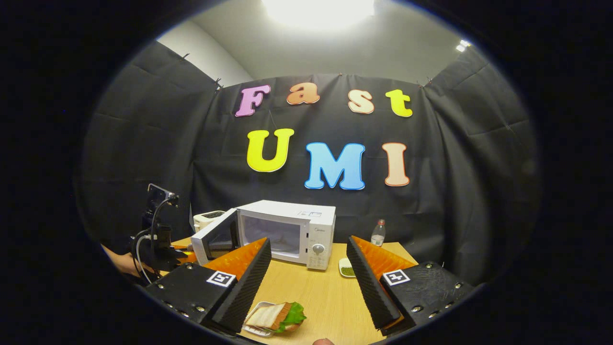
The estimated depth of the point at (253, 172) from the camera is 0.95 m.
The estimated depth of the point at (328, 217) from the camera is 0.58 m.
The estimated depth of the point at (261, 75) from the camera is 2.15 m.
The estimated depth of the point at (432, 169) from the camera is 0.76 m.
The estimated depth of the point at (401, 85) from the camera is 0.85 m.
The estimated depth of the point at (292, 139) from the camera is 0.93 m.
